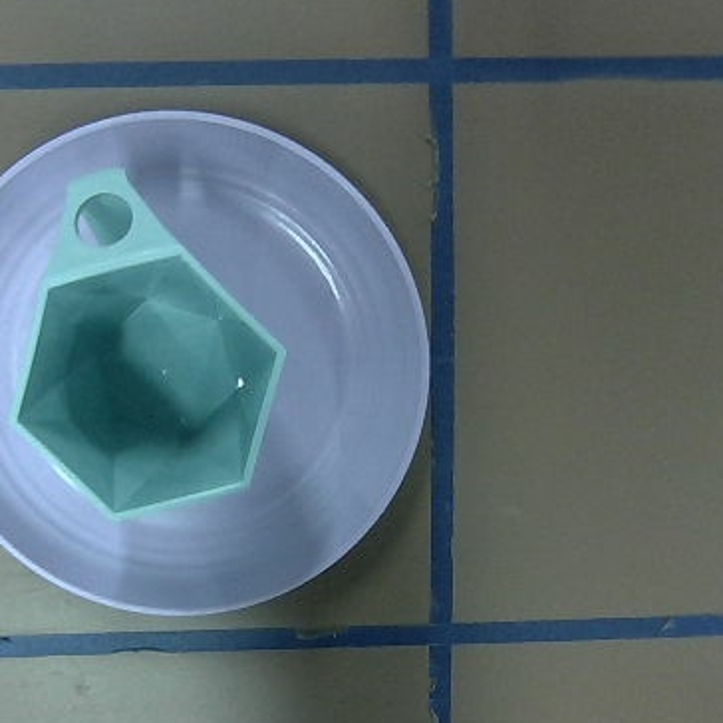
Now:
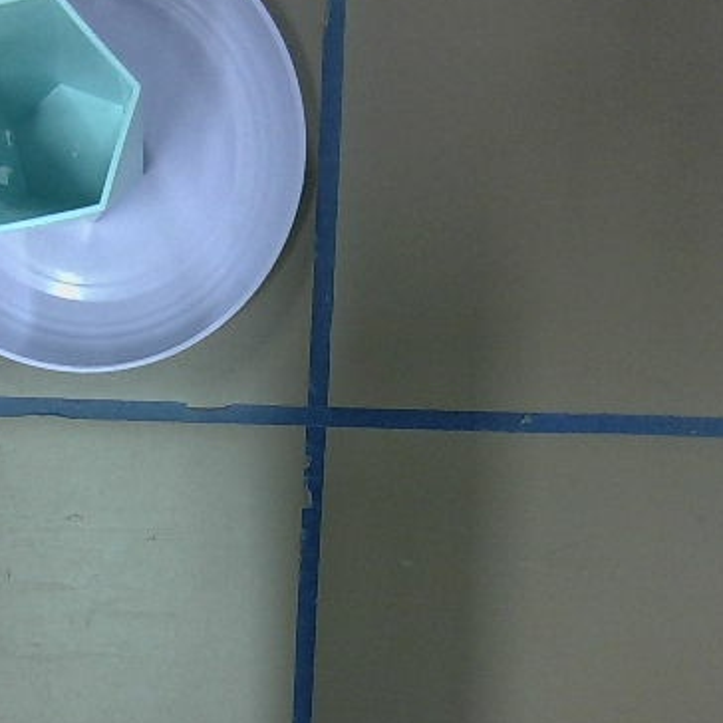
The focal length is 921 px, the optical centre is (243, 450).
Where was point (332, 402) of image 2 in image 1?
[457, 617]
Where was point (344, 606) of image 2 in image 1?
out of view
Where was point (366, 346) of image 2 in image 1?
[492, 556]
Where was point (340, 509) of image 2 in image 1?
out of view
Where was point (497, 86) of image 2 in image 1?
[624, 273]
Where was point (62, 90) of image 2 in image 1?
[149, 303]
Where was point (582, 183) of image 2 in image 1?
[719, 371]
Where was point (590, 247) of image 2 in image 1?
out of view
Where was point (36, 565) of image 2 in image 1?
out of view
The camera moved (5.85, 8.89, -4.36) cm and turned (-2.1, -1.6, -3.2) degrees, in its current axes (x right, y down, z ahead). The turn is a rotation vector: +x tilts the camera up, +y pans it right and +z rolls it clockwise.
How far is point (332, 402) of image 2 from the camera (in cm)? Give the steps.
Match in image 1: (457, 617)
Lens distortion: small
Without the rotation = (457, 617) rotated by (2.1, 1.6, 3.2) degrees = (474, 596)
Shift in y = 596 − 402 = 194 px
Pixels from centre = 596 − 450 = 146 px
Depth = (focal length × move down − pixels from centre × move ahead) / shift = (921 × 8.89 − 146 × (-4.36)) / 194 = (8187.69 − (-636.56)) / 194 = 8824.25 / 194 = 45.5 cm
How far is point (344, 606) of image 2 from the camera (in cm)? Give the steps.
Match in image 1: out of view, so can't triangulate
Depth ≈ 47.4 cm
